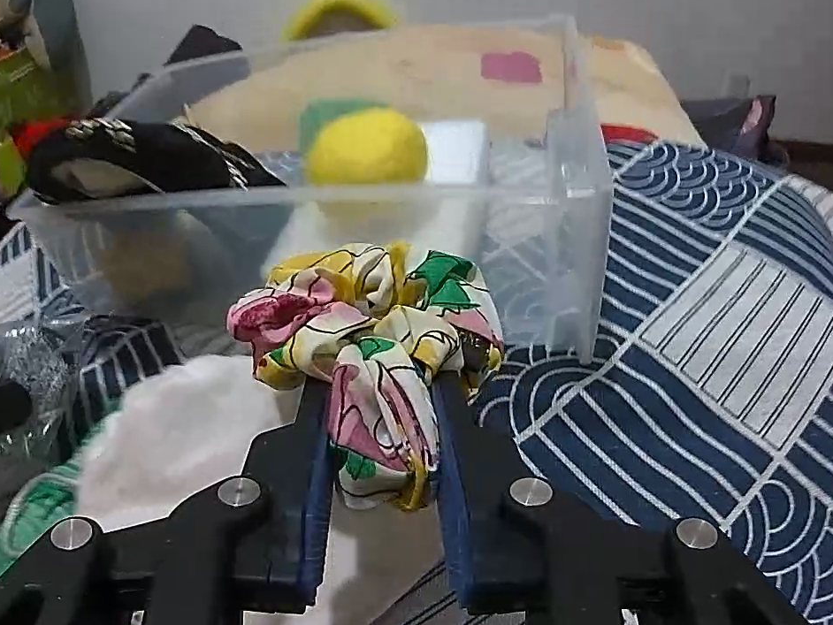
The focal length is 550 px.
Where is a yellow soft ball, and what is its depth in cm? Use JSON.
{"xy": [370, 147], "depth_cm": 19.6}
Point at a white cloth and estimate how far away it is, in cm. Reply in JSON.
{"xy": [182, 430], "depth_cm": 14.9}
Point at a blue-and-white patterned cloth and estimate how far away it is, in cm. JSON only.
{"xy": [737, 394], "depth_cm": 15.7}
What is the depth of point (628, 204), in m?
0.242
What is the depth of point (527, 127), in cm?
29.4
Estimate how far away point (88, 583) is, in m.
0.056
